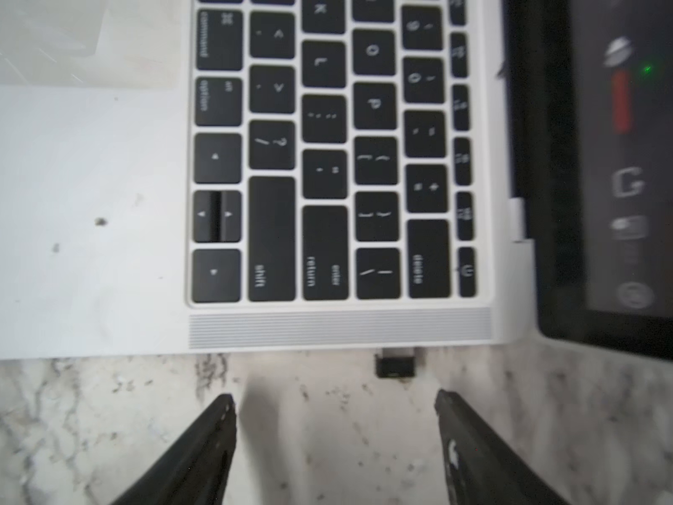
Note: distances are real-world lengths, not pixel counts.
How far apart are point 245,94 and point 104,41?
5.1 centimetres

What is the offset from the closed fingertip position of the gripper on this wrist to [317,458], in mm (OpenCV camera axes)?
(-5, 19, 7)

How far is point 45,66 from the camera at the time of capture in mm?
94

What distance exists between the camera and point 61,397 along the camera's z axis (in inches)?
3.78

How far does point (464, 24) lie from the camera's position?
0.353 feet

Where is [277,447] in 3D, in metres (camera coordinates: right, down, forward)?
(-0.021, 0.065, 0.101)

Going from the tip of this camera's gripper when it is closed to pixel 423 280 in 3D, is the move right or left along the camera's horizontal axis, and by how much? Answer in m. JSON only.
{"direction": "right", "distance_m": 0.032}

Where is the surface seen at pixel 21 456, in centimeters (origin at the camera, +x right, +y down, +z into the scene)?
(-10.7, 6.5, 9.4)

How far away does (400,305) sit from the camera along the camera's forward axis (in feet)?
0.329

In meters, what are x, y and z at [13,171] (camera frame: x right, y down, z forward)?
(-0.107, -0.025, 0.091)

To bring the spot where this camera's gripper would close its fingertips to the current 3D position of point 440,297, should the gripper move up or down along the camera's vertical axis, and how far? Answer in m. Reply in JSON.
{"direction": "up", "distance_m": 0.035}

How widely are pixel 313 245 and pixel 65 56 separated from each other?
105mm

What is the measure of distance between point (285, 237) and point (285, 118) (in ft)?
0.130

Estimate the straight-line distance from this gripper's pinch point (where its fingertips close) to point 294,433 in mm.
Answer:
19

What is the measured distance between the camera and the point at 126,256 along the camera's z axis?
3.64 inches

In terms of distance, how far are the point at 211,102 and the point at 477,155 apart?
9.8cm

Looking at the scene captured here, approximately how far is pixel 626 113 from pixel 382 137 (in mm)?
68

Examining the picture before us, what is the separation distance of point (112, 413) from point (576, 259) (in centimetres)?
16.2

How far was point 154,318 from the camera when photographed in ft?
0.302

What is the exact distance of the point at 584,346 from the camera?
0.089 meters

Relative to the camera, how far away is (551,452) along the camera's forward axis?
0.360 ft

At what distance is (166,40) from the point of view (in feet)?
0.322

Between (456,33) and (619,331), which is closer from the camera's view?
(619,331)
